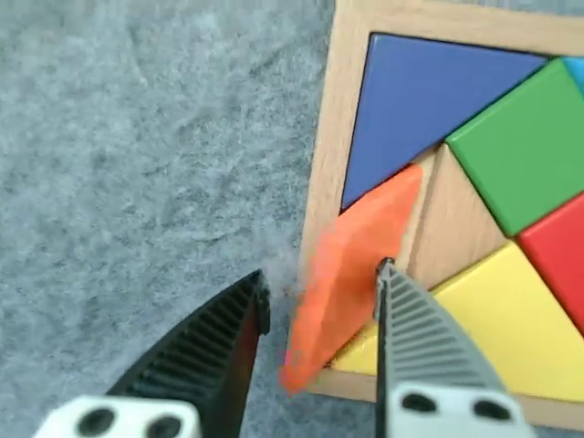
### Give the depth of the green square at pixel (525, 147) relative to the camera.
11.3 centimetres

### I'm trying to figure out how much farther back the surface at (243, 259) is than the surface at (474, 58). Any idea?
2.3 centimetres

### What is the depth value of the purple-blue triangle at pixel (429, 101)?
11.4 centimetres

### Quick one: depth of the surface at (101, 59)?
12.3 centimetres

